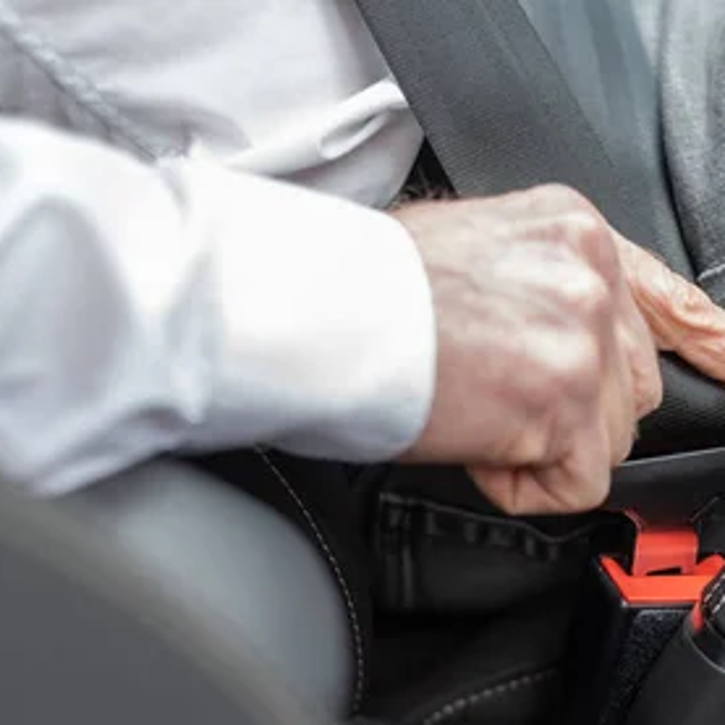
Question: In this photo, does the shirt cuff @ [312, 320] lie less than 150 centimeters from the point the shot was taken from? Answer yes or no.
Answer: yes

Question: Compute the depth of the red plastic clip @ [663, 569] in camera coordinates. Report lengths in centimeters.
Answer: around 82.8 centimeters

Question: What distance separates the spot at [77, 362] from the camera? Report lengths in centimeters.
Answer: around 62.5 centimeters

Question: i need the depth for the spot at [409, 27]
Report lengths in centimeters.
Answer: around 75.2 centimeters

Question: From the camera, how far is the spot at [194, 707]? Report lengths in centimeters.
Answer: around 50.5 centimeters

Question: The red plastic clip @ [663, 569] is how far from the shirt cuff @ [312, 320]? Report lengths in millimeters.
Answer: around 202 millimeters

